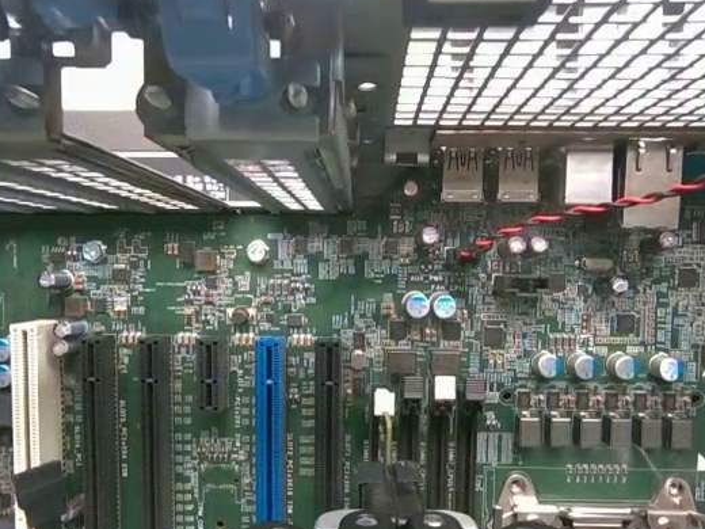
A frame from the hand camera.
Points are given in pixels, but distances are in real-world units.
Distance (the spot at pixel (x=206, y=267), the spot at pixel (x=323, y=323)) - 5cm
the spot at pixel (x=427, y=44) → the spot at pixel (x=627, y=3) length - 3cm
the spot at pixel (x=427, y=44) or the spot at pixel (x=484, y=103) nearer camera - the spot at pixel (x=427, y=44)
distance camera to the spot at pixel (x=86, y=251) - 19cm
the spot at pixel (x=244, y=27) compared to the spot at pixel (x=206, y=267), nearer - the spot at pixel (x=244, y=27)
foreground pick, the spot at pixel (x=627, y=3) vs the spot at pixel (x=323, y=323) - the spot at pixel (x=627, y=3)
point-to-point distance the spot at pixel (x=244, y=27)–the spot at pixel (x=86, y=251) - 15cm
